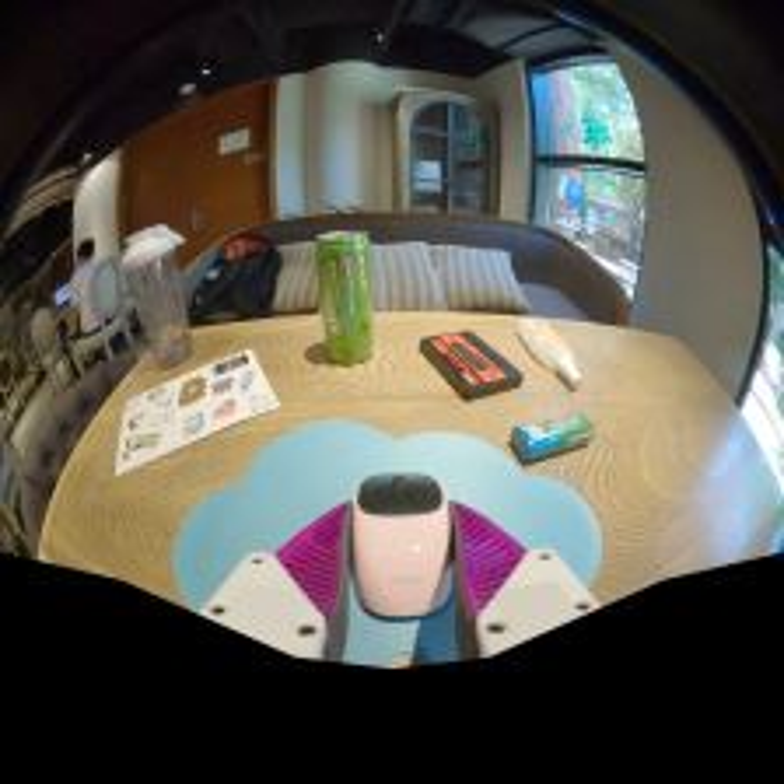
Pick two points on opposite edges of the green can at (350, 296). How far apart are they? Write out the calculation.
True span: about 5.2 cm
Opposite edges: (321, 298), (370, 296)
Apparent span = sqrt((370 - 321)^2 + (298 - 296)^2) = 49 px
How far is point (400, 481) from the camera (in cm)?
15.4
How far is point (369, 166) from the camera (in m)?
2.08
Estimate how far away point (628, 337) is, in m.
0.45
